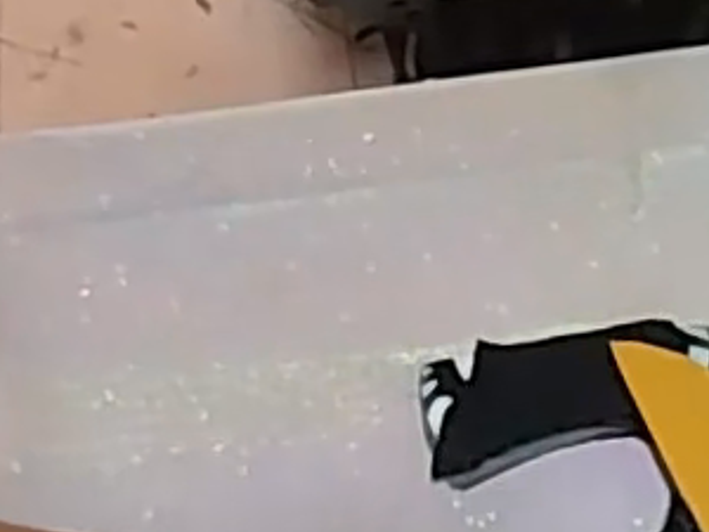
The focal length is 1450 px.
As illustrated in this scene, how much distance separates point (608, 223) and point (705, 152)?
0.194ft

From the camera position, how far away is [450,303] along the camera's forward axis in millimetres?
648

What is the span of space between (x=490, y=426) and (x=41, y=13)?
4.119ft

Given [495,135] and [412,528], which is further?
[495,135]

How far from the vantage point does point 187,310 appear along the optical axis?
0.658m

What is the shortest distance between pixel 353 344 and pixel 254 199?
0.087m

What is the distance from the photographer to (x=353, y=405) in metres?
0.633

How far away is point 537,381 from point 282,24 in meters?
1.183

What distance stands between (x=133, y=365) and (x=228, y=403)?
4.7 cm

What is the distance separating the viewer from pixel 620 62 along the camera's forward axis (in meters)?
0.701

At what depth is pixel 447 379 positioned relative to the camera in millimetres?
616

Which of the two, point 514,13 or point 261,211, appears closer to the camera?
point 261,211

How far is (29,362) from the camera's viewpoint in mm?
652

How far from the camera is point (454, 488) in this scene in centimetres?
60.5

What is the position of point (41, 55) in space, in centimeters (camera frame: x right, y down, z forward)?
(-36.0, -24.1, 170.2)

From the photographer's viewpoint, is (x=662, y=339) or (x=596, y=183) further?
(x=596, y=183)

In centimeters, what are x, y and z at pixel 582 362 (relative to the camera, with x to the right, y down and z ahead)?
(9.7, 4.1, 61.0)

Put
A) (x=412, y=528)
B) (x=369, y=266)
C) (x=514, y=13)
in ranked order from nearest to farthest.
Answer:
(x=412, y=528), (x=369, y=266), (x=514, y=13)

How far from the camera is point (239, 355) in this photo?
2.124 feet

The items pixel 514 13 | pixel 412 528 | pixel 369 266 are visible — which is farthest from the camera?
pixel 514 13

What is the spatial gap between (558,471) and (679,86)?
7.99 inches

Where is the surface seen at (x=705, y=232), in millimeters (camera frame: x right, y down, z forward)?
(160, -15, 658)

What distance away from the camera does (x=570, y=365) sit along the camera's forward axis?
0.611m
